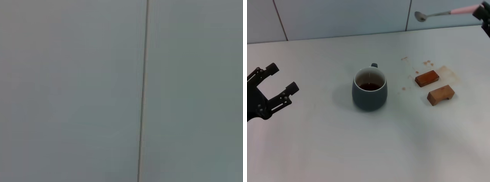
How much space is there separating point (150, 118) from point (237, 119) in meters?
0.27

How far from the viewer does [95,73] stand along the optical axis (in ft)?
1.90

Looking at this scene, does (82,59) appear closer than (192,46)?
Yes

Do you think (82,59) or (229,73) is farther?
(229,73)

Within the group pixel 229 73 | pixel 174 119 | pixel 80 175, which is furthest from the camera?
pixel 229 73

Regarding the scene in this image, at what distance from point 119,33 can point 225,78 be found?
0.982 feet

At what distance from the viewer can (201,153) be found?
76.3 cm

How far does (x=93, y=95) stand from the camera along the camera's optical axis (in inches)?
22.56

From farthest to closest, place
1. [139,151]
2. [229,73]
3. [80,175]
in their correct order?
[229,73] > [139,151] > [80,175]

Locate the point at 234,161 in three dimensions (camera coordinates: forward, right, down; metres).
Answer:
(0.853, 0.208, 0.130)

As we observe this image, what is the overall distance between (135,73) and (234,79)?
0.30 metres

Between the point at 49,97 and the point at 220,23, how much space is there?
0.43 metres

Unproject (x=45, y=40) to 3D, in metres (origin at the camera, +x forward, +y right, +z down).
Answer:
(0.522, -0.082, -0.054)

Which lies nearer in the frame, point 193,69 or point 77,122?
point 77,122

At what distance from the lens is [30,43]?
50.7 cm

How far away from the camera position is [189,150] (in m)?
0.73

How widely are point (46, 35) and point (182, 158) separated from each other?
1.005ft

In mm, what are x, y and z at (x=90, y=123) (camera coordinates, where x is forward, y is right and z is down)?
(566, -37, 39)

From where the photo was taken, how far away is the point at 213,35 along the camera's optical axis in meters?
0.82

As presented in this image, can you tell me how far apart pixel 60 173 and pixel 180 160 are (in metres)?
0.25

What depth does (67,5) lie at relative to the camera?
0.55 meters

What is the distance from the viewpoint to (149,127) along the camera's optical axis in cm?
65.7

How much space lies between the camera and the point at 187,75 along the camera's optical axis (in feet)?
2.44
